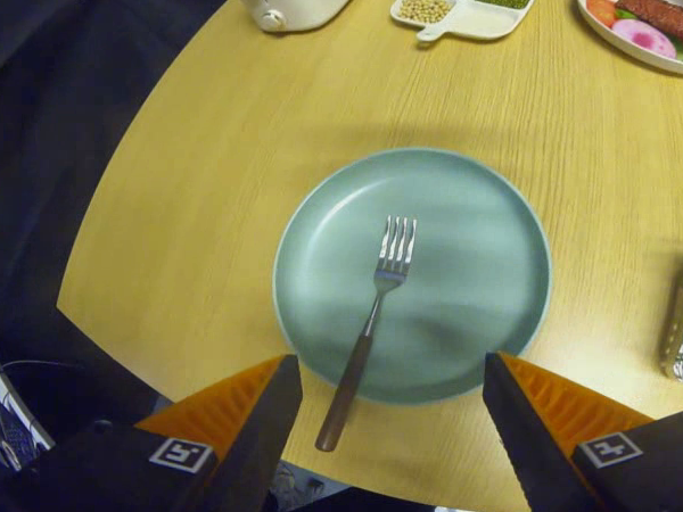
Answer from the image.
Roughly how far is the round wooden table @ 248,138 from the teal plate @ 477,296 in the actual scene? Round it. Tell me briefly. 29 cm
Roughly how far is the spot at 326,292 from the spot at 159,71 in the actual scene? Round it. Tell me briefly. 94 cm
Roughly how far is the fork @ 372,320 from the spot at 553,147 in the actual scene? Round it. Tell me briefly. 22 cm
Roughly how far is the spot at 406,415 from the spot at 607,319 in the actual scene? Round it. Tell me briefly. 17 cm
Roughly how far is the spot at 426,265 from the spot at 569,240 in the actual scene? Round it. Tell me briefly. 11 cm
What's the distance from my viewpoint to the round wooden table @ 248,138? Round it. Tell me briefly. Maybe 37 cm.
how about the spot at 159,71, is it farther than 36 cm from the camera
Reply YES or NO. YES
